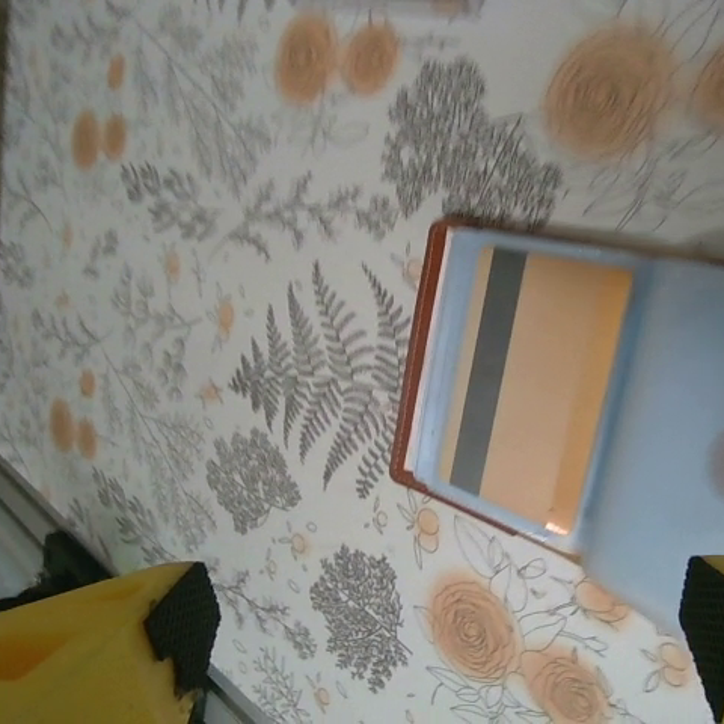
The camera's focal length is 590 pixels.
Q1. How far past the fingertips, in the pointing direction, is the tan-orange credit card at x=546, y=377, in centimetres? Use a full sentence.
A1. Along where the gripper points, the separation between its tips and the tan-orange credit card at x=546, y=377 is 9.8 cm.

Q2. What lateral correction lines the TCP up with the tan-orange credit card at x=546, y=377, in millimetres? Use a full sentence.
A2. Measured left/right from the fingertips, the tan-orange credit card at x=546, y=377 sits 32 mm to the right.

